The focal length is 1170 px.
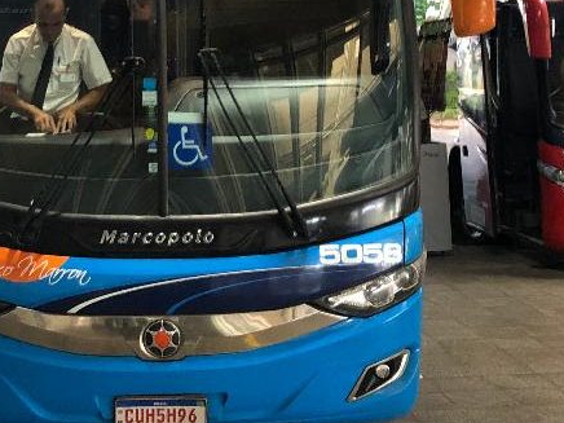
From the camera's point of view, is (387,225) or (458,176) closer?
(387,225)

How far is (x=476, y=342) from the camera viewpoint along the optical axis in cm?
829

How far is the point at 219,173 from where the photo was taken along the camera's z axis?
516 centimetres

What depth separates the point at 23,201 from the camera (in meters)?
5.03

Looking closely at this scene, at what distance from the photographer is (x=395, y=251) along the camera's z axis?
17.8ft

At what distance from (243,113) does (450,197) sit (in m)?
8.70

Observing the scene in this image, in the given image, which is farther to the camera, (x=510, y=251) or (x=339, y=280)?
(x=510, y=251)

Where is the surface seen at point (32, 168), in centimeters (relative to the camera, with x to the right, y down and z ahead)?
(-109, -18, 509)

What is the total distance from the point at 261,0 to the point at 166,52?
0.52m

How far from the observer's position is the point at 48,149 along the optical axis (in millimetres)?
5126

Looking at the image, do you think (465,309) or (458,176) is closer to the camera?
(465,309)

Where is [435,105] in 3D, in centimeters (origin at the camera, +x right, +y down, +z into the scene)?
(169, -118, 1312)

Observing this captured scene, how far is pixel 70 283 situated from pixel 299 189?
1.09 meters

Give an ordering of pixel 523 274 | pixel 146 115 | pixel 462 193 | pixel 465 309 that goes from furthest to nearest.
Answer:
pixel 462 193 > pixel 523 274 > pixel 465 309 > pixel 146 115

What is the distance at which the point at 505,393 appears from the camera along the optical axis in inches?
274

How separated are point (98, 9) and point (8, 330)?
1471 mm

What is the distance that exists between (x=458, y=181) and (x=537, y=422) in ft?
24.2

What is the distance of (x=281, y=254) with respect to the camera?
516 cm

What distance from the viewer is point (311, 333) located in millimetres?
5208

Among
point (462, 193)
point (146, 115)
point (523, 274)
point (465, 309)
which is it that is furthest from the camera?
point (462, 193)

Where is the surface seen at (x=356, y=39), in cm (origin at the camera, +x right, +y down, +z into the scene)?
(35, -80, 548)

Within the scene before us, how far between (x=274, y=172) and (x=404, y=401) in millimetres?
1238

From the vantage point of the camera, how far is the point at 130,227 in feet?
16.5
